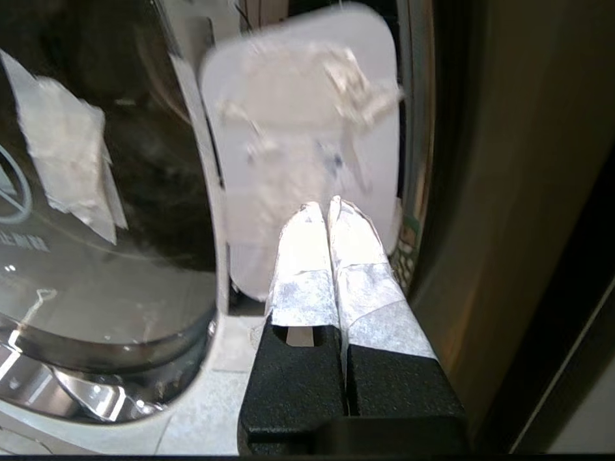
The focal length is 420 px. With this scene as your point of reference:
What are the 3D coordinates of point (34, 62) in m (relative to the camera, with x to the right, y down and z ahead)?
(-0.109, -0.067, 0.162)

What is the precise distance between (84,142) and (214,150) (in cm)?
7.0

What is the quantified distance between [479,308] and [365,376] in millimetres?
185

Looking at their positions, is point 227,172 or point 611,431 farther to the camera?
point 611,431

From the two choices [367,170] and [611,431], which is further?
[611,431]

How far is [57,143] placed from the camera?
17.9 centimetres

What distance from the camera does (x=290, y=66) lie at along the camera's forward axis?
0.131 m

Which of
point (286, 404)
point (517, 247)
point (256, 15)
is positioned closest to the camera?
point (286, 404)

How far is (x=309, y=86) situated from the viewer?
13.4 centimetres

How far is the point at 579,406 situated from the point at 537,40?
0.623 feet

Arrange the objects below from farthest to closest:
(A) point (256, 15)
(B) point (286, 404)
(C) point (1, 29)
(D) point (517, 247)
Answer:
1. (D) point (517, 247)
2. (C) point (1, 29)
3. (A) point (256, 15)
4. (B) point (286, 404)

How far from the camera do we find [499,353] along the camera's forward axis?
259mm

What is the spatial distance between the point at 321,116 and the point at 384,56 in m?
0.027

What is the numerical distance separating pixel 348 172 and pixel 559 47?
0.083 meters

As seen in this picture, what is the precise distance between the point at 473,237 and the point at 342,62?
0.115 meters

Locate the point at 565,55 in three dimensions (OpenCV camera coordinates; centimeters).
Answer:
(9.0, -6.1, 14.9)

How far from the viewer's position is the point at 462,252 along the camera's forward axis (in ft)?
0.687

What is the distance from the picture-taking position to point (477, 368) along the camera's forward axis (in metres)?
0.272

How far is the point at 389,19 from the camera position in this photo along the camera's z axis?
132 millimetres

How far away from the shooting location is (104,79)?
0.527 feet

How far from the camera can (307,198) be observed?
0.508 feet

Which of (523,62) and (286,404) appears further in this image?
(523,62)

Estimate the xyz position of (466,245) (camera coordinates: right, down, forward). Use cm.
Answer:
(7.6, 0.7, 20.6)
